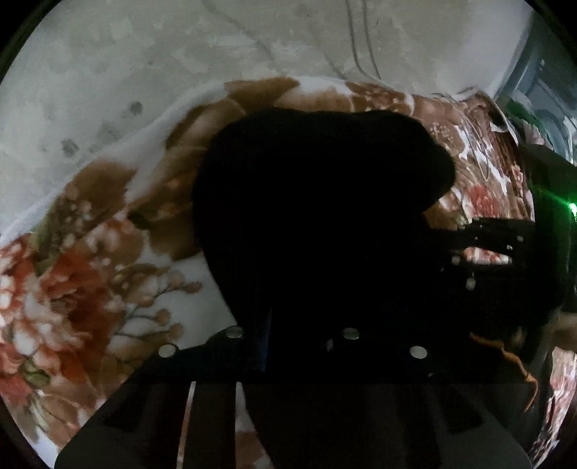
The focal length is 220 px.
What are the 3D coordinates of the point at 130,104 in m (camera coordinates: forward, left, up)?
(0.107, 0.119, 0.098)

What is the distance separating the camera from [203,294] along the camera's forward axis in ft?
0.42

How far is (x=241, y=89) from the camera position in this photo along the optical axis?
142 millimetres

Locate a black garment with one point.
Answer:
(317, 202)

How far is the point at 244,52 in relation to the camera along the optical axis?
125 mm

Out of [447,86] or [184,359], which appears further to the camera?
[447,86]

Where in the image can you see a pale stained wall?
(144, 47)

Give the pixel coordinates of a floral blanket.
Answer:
(72, 281)

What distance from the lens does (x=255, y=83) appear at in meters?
0.14

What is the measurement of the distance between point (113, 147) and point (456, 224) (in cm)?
35.3

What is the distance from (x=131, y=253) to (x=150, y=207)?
32 millimetres

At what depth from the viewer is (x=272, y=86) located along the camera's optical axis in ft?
0.49

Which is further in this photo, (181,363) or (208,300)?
(208,300)

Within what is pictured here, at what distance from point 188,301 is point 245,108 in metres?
0.14

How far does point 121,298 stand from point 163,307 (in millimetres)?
32

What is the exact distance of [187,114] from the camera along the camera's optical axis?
0.435 feet

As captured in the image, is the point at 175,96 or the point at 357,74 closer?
the point at 175,96

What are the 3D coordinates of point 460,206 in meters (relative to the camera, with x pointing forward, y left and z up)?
(0.228, -0.222, 0.042)

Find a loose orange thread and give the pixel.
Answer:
(512, 356)

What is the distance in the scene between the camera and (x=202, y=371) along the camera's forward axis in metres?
0.06

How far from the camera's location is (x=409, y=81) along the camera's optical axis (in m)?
0.24
